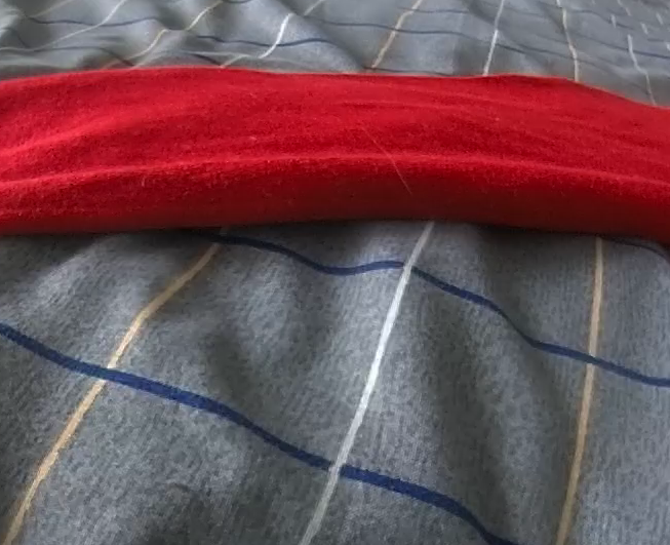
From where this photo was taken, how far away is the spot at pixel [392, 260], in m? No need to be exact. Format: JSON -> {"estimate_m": 0.14}
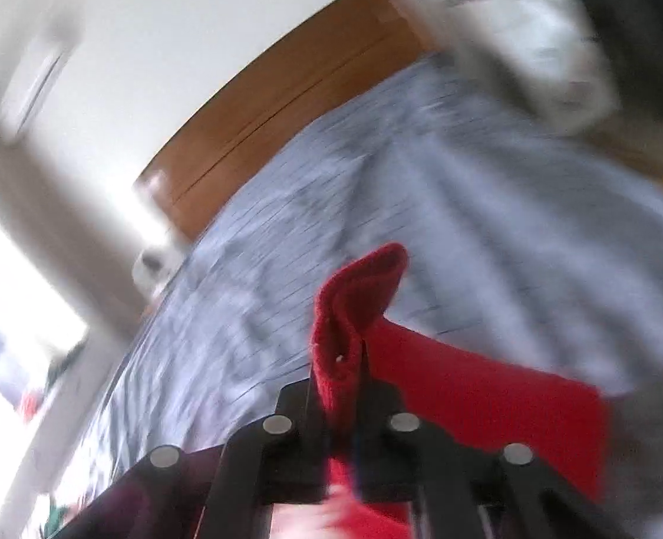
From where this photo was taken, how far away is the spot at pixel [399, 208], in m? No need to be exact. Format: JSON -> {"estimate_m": 0.69}
